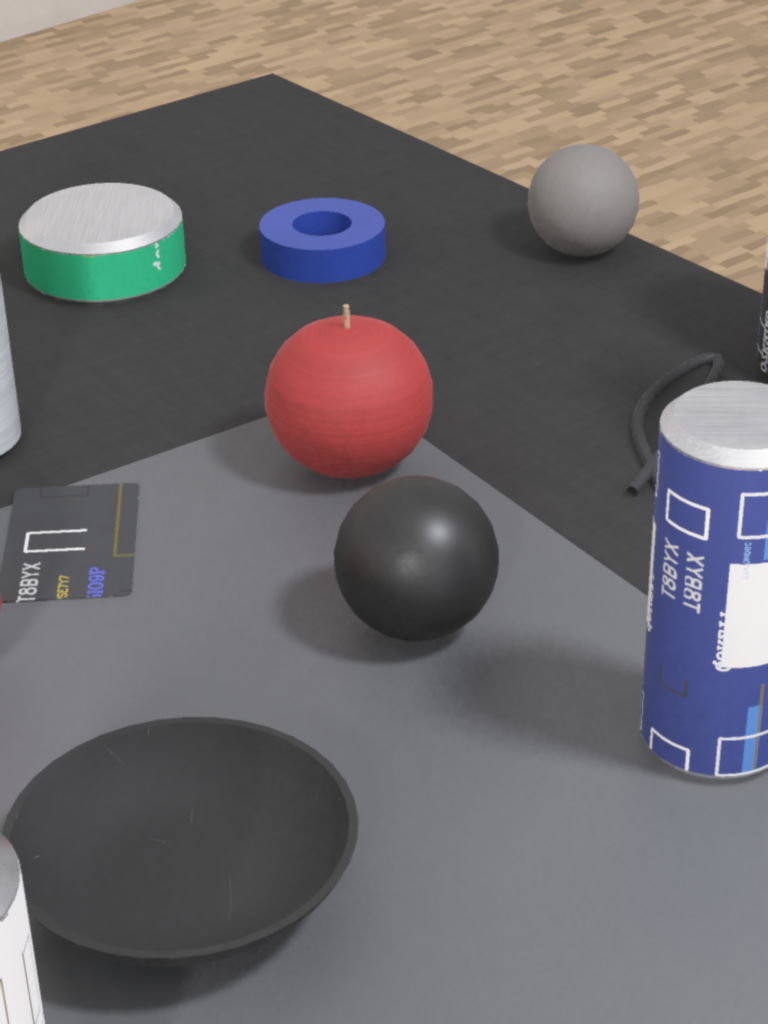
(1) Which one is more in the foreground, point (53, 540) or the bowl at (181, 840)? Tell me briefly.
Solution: Should be the bowl at (181, 840).
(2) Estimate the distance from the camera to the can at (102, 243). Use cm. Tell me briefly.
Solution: The depth is 99.9 centimeters.
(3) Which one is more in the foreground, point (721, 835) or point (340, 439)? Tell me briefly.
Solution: Point (721, 835) is nearer.
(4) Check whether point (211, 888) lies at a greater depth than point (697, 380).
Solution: no
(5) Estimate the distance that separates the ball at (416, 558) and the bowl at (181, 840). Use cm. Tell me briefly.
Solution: I get 13.6 centimeters.
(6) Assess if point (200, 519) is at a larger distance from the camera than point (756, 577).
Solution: yes
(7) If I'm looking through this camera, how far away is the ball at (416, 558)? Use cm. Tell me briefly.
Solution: I'd estimate 72.2 centimeters.
